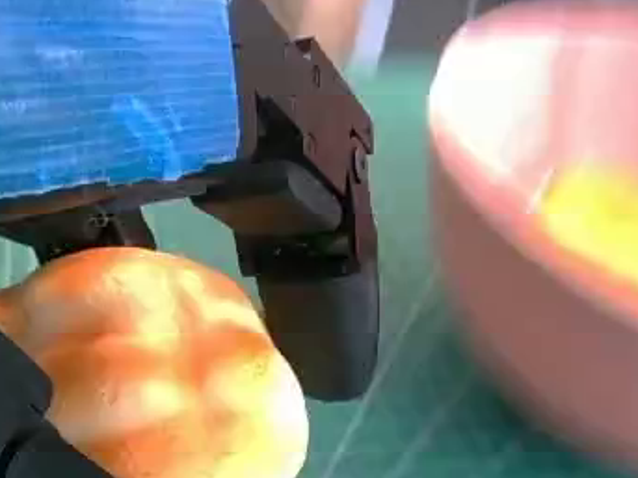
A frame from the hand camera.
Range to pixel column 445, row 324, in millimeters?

295 millimeters

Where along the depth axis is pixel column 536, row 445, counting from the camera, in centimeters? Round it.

25 centimeters

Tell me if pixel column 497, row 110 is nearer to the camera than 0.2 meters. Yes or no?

No

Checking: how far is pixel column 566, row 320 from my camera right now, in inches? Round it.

7 inches

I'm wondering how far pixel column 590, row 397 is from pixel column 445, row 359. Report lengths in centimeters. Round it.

10 centimeters

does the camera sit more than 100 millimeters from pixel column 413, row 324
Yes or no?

Yes

